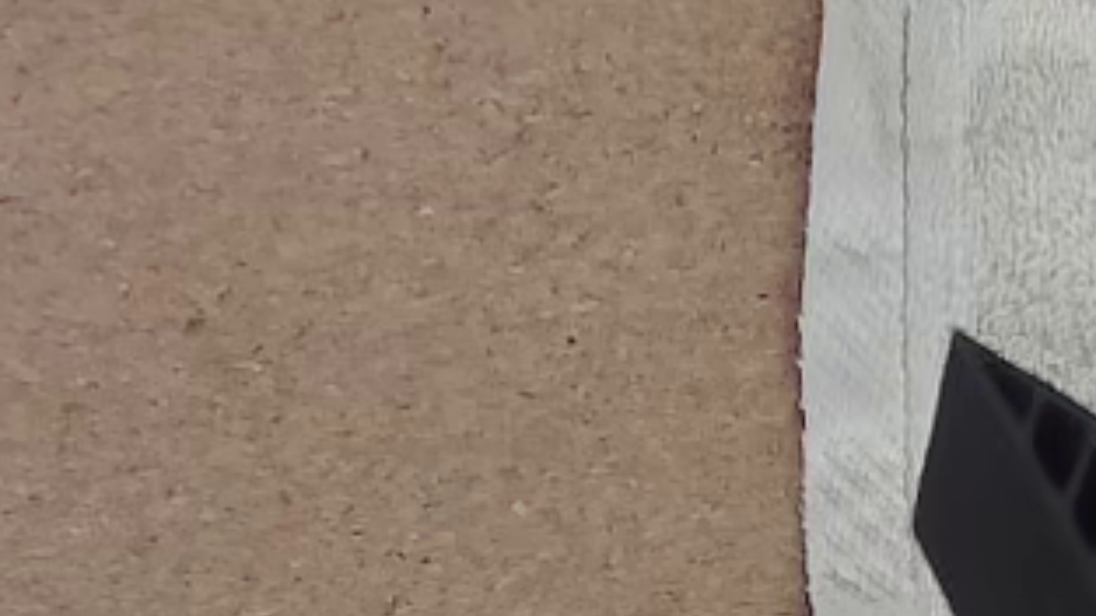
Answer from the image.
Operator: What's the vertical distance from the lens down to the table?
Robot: 23.8 centimetres
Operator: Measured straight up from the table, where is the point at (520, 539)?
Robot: 0.0 centimetres
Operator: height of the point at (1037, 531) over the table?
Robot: 12.4 centimetres
